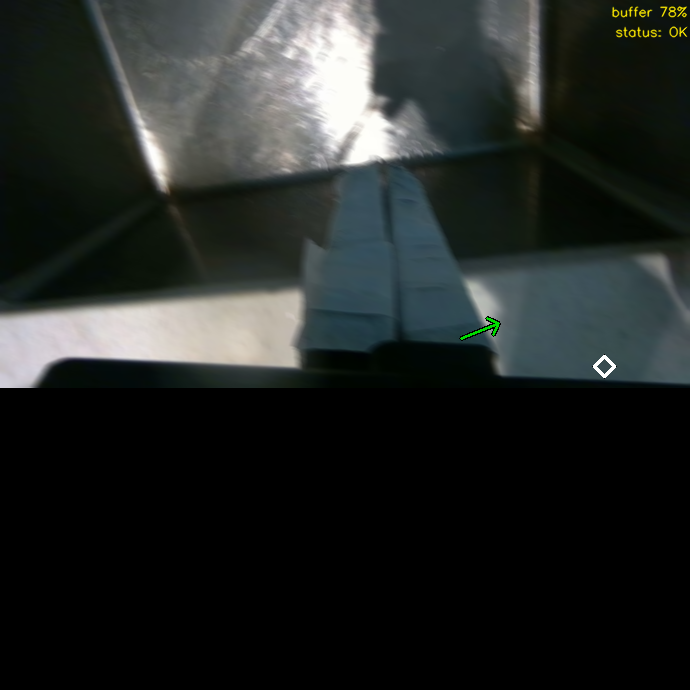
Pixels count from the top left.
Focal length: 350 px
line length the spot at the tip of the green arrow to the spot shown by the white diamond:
3 inches
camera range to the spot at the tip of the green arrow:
9 inches
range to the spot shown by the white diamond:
9 inches
